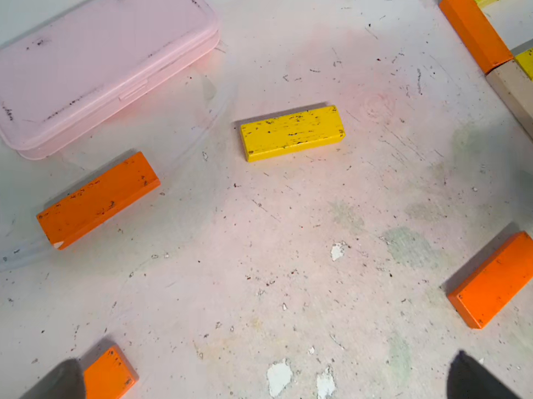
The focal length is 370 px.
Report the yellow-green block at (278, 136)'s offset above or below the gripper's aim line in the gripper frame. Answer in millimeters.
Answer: down by 46
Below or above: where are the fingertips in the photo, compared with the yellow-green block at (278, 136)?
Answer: below
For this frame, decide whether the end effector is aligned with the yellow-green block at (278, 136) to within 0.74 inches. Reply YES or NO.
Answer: NO
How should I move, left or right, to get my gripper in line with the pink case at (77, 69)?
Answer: left
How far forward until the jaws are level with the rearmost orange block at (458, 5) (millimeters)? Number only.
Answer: 346
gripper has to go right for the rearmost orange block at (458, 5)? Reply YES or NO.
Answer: YES
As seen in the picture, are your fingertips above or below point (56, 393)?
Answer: above
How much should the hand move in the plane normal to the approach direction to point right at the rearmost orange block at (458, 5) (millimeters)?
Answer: right by 201; up by 41
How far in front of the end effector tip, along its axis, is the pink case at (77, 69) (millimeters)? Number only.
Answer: 235
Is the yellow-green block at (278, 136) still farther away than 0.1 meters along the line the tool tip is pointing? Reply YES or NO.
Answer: YES
